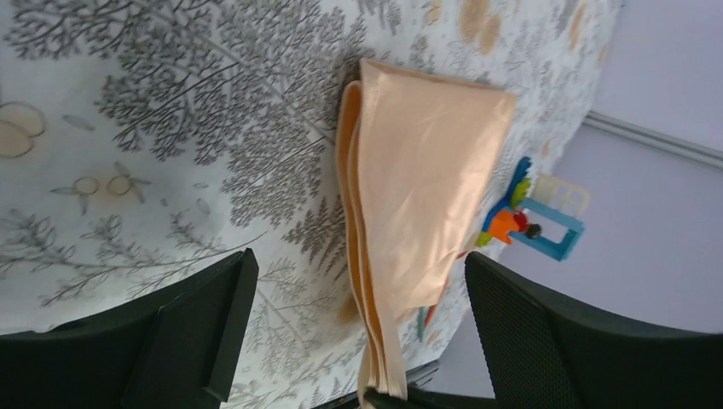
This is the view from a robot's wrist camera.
Operator: Can you tell how far the surface at x=581, y=17 is from the camera?
(1) 82.7 inches
(2) 17.6 inches
(3) 179.4 inches
(4) 38.1 inches
Robot: (2)
Operator: What's the z-distance of the surface at x=206, y=320 from the camera?
(1) 15.6 inches
(2) 2.1 inches
(3) 8.0 inches
(4) 4.1 inches
Robot: (4)
Operator: From the camera, how far is the surface at x=494, y=381?
(1) 7.8 inches
(2) 4.6 inches
Robot: (2)
Operator: Farther one, the surface at x=147, y=244 or the surface at x=261, y=244?
(1) the surface at x=261, y=244
(2) the surface at x=147, y=244
Robot: (1)
Operator: How much more distant from the viewpoint is the surface at x=696, y=154 than the surface at x=277, y=95?
(1) 42.4 inches
(2) 26.0 inches
Robot: (2)
